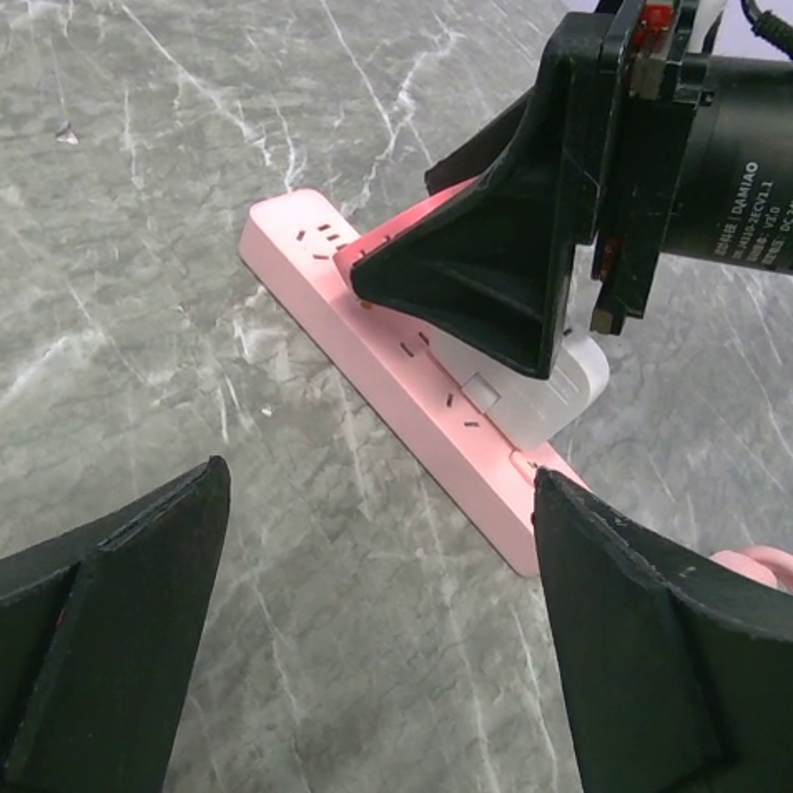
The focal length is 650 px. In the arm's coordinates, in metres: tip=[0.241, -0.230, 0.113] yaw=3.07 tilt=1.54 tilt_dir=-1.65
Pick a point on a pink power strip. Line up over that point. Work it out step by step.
Pink power strip: at (295, 233)
Where the gripper would land: (255, 615)
Offset right in the picture: about -0.017 m (as if seen from straight overhead; perspective puts the point's pixel right of the landing spot)
Offset up in the picture: about 0.156 m
Picture right, in the arm's axes = (cos(yaw), sin(yaw)) = (cos(3.07), sin(3.07)) = (-0.997, 0.072)
Picture up, in the arm's axes = (-sin(yaw), cos(yaw)) = (-0.072, -0.997)
Move = offset right * picture right + offset up * picture up = -0.017 * (-0.997, 0.072) + 0.156 * (-0.072, -0.997) = (0.006, -0.157) m
New position = tip + move = (0.241, -0.230) + (0.006, -0.157) = (0.247, -0.387) m
Length of the move = sqrt(0.006^2 + (-0.157)^2) = 0.157 m
Lined up before moving (within 0.02 m)? 0.157 >= 0.02, so no
